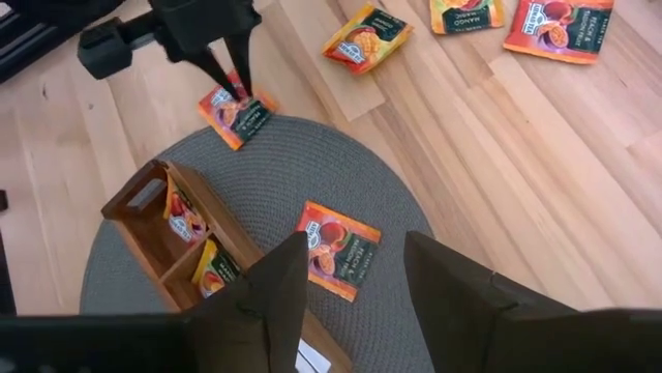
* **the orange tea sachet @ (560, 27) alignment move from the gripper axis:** Right: 19.7 cm, up: 8.6 cm
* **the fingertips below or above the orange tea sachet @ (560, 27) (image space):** Below
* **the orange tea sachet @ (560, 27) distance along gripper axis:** 23.4 cm
